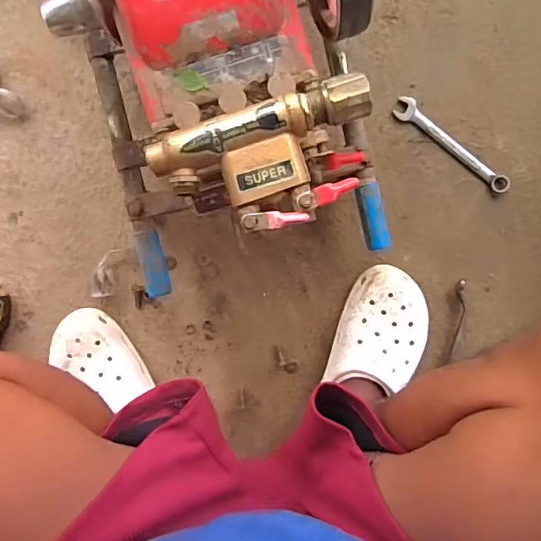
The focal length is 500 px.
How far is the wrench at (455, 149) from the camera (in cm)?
64.1
